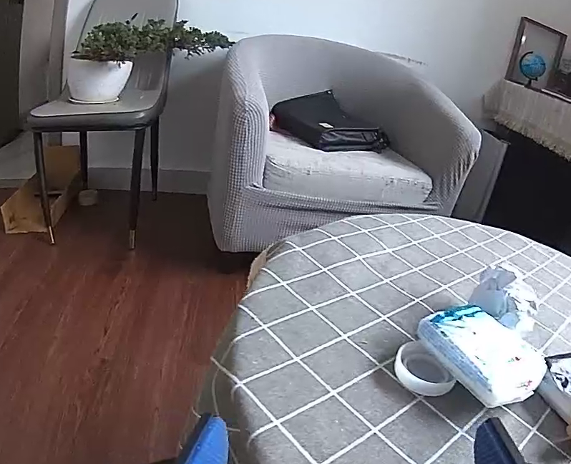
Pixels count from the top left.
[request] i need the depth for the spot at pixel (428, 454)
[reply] 0.194m
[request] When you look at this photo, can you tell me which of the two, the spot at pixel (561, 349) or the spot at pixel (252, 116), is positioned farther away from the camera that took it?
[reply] the spot at pixel (252, 116)
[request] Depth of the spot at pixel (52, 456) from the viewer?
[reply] 0.662m
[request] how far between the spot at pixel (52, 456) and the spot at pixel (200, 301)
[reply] 0.572m
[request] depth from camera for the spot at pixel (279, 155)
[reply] 1.128m
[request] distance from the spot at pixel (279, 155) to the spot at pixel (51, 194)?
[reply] 0.960m
